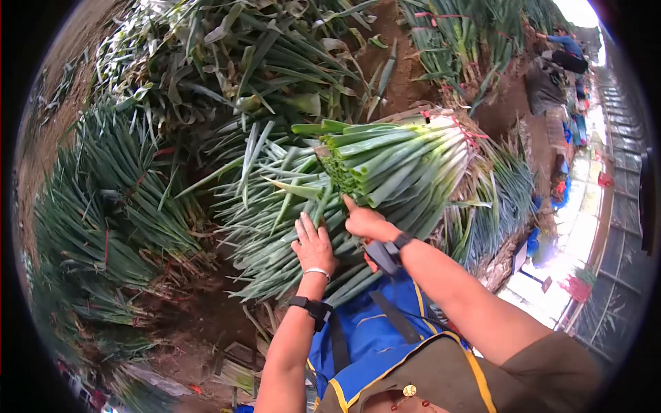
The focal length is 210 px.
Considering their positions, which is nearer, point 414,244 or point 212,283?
point 414,244

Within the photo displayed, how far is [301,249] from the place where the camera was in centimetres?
48.8

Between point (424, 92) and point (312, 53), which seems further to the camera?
point (424, 92)

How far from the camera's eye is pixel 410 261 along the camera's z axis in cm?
34.3

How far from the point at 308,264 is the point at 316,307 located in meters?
0.106

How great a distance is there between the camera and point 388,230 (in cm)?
41.1

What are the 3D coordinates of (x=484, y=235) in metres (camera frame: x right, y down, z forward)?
(1.142, 0.253, 1.287)

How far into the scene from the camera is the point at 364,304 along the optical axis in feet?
1.909

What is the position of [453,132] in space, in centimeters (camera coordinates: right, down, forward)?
(43.6, -25.2, 64.3)

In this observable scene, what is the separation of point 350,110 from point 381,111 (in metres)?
0.170

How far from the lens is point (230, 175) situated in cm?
84.5

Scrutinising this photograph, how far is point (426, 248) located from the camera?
336 mm

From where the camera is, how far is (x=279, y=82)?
2.267 feet

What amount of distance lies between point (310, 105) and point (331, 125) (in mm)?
255

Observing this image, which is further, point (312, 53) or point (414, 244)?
point (312, 53)

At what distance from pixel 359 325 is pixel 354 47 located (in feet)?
3.688

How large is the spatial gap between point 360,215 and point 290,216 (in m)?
0.191

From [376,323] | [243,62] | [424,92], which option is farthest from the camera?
[424,92]

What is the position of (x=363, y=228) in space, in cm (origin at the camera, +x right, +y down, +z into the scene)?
(6.6, 5.5, 44.7)

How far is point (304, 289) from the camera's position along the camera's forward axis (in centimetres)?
41.2

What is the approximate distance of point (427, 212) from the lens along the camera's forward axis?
1.901 ft

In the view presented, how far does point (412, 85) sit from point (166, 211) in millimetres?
1282

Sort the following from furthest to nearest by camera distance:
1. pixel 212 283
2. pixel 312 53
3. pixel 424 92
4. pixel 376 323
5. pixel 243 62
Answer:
pixel 424 92, pixel 212 283, pixel 312 53, pixel 243 62, pixel 376 323
